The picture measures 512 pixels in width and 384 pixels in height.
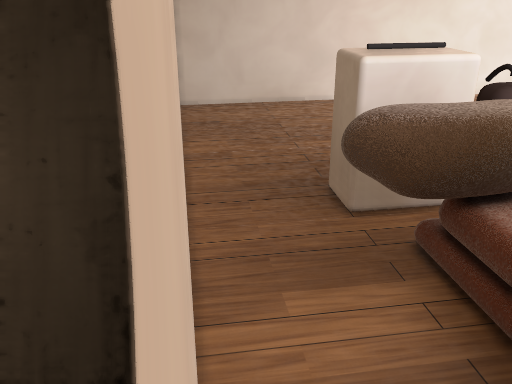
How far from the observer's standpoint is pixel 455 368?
1.285 metres

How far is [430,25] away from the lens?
171.21 inches

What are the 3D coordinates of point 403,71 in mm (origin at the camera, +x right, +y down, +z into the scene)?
(606, -495, 1950)

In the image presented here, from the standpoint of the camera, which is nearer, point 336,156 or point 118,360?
point 118,360

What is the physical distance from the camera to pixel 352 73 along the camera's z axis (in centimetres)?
200.9

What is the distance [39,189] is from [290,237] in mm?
1732

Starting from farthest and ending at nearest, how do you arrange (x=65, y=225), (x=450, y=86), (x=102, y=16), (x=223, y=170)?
(x=223, y=170), (x=450, y=86), (x=102, y=16), (x=65, y=225)

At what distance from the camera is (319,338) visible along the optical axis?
55.02 inches

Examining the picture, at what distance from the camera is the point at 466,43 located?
4470 mm

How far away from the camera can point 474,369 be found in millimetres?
1282

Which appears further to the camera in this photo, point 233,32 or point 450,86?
point 233,32

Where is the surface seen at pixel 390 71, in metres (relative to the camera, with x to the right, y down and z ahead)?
(0.550, -0.493, 1.941)

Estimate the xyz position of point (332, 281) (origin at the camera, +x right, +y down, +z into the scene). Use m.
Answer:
(0.269, 0.315, 1.672)

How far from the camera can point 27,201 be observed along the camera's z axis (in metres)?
0.249

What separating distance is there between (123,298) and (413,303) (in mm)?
1216

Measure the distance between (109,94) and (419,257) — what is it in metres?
1.535

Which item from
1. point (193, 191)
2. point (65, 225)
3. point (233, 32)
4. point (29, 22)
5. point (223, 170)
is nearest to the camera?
point (29, 22)

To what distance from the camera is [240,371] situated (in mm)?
1277

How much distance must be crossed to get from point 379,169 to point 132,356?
1.093 metres

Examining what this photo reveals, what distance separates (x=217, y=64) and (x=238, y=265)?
2.799 metres

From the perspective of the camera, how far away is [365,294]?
1599 mm

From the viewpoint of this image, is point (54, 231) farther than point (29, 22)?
Yes

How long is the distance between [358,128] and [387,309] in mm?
588
